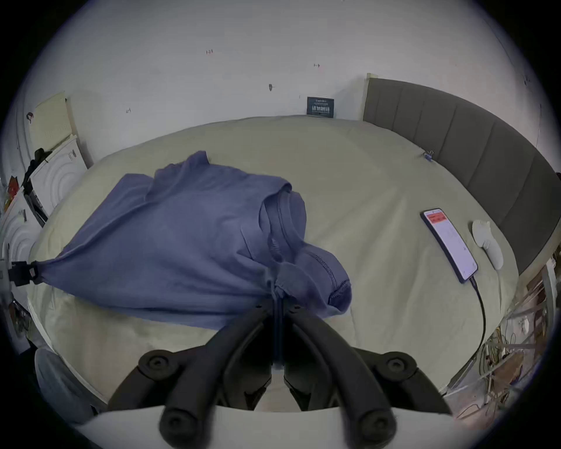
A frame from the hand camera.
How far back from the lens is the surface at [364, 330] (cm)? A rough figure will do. The camera is separated from the surface at [364, 330] by 14 centimeters.
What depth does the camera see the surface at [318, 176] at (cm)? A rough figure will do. The camera is separated from the surface at [318, 176] by 32 centimeters.
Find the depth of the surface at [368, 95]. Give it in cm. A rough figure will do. The z-distance from the camera to the surface at [368, 95] is 70 centimeters.
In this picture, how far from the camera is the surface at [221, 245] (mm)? The depth of the surface at [221, 245] is 179 millimeters.
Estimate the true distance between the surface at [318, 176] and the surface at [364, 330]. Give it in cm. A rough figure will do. The segment joining the surface at [318, 176] and the surface at [364, 330] has a length of 27 centimeters.
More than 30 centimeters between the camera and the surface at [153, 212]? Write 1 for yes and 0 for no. 0
